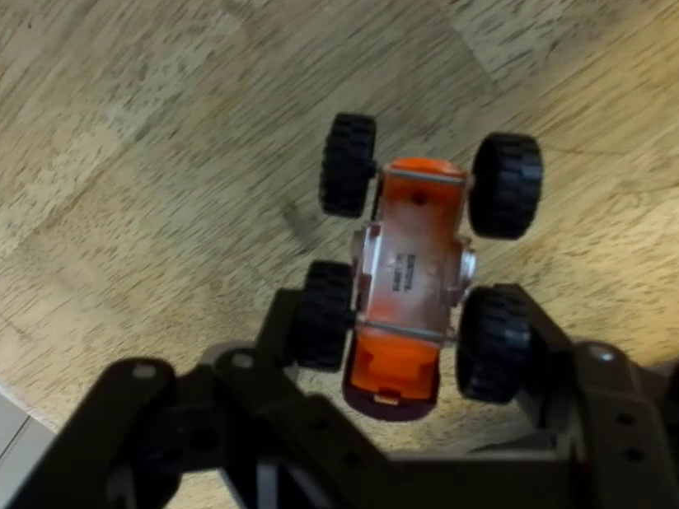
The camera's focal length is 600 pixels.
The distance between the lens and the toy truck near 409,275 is 6in.
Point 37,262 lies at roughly 10in from the camera.
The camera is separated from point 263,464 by 4in.
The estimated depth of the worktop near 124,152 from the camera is 9in.
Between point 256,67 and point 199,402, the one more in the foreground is point 199,402.
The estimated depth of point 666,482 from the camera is 3in.
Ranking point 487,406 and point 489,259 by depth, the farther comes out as point 487,406.
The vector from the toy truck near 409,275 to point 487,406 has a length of 5in.
